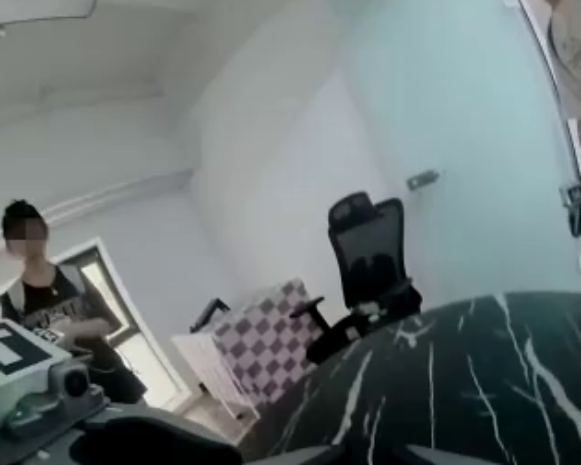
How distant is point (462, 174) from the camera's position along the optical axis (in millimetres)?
1470

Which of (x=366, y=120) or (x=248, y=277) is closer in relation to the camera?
(x=366, y=120)

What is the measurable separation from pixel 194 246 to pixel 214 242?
0.254 meters

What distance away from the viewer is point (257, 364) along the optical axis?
1385mm

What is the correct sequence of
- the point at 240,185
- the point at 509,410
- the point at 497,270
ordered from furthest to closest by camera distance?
1. the point at 240,185
2. the point at 497,270
3. the point at 509,410

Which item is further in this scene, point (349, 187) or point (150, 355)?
point (150, 355)

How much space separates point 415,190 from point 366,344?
136.3 cm

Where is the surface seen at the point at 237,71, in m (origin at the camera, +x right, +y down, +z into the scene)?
(-0.521, -1.446, 2.542)

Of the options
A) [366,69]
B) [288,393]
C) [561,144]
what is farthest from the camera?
[366,69]

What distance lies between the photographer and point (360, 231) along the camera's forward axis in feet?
5.373

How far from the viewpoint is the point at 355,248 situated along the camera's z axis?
167.8 centimetres

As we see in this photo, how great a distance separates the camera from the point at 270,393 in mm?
1356

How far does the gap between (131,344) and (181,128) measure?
8.046 feet

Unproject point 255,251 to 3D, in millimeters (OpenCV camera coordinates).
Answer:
(-354, 189, 2901)

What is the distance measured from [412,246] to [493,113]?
0.965m

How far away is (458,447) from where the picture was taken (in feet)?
0.703

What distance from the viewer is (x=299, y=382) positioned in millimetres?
572

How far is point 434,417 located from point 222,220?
305.3 centimetres

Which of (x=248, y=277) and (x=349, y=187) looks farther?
(x=248, y=277)

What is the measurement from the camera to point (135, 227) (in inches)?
121.64

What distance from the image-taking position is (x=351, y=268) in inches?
66.91

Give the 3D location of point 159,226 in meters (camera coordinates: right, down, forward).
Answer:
(-1.480, -0.113, 3.250)

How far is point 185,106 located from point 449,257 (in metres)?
3.120
